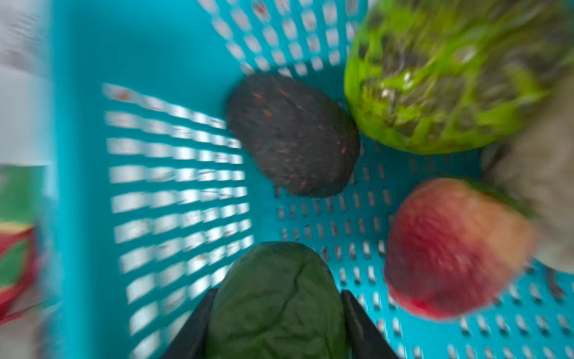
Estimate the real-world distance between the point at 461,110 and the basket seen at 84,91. Approximately 13.7cm.
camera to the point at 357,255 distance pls Approximately 14.2cm.
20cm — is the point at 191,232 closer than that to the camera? Yep.
